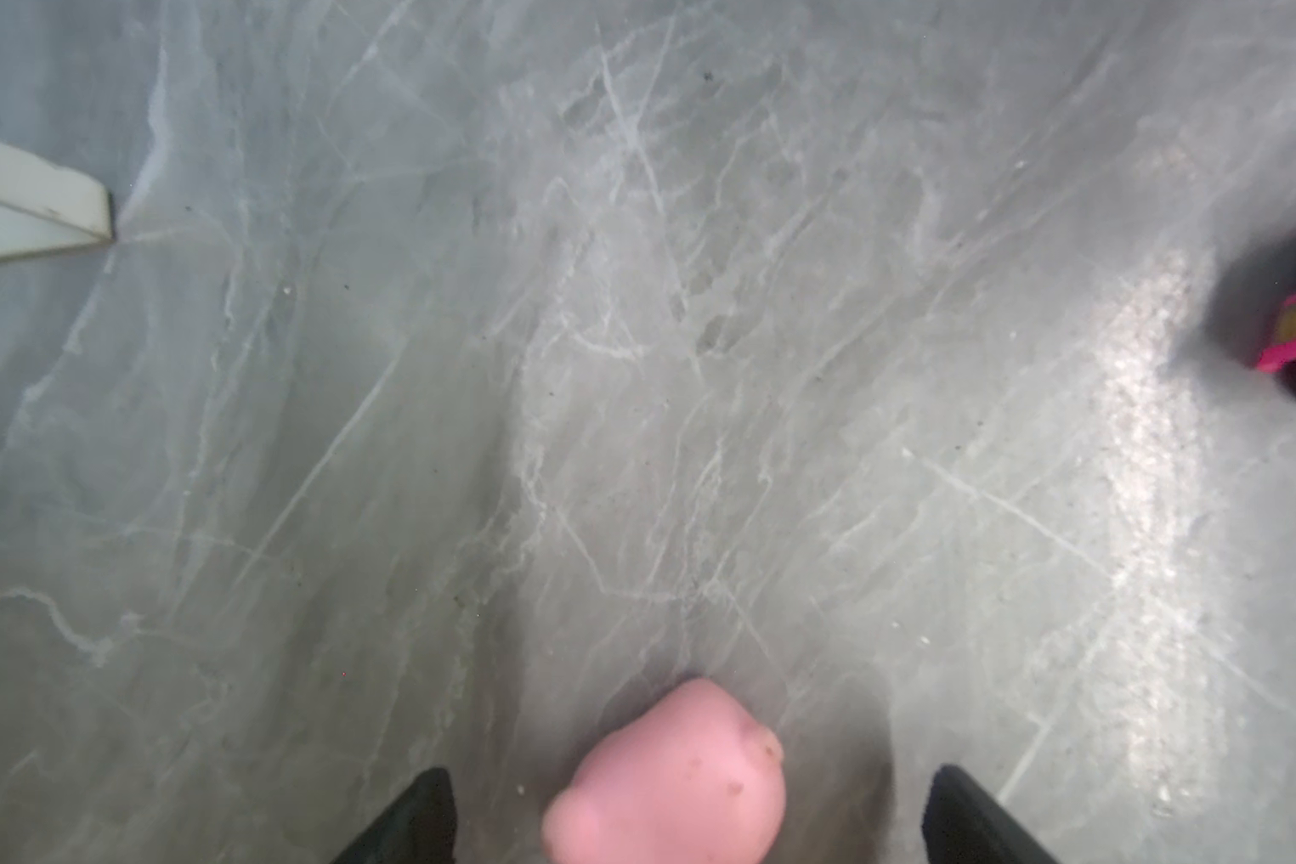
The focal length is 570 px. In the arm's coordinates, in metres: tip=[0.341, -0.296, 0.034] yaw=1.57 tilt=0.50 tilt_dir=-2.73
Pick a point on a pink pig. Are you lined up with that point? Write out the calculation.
Pink pig: at (666, 818)
Going straight down, the gripper lands at: (689, 804)
Gap right in the image ≈ -0.003 m
Gap up in the image ≈ -0.002 m
Image right, in the arm's axes = (cos(yaw), sin(yaw)) = (cos(1.57), sin(1.57)) = (0.001, 1.000)
Image up, in the arm's axes = (-sin(yaw), cos(yaw)) = (-1.000, 0.001)
Move = gap right × image right + gap up × image up = -0.003 × (0.001, 1.000) + (-0.002) × (-1.000, 0.001) = (0.002, -0.003) m
New position = tip + move = (0.341, -0.296) + (0.002, -0.003) = (0.343, -0.299) m
Distance to move = √(0.002² + (-0.003)²) = 0.004 m
Lined up (within 0.02 m)? 0.004 < 0.02, so yes
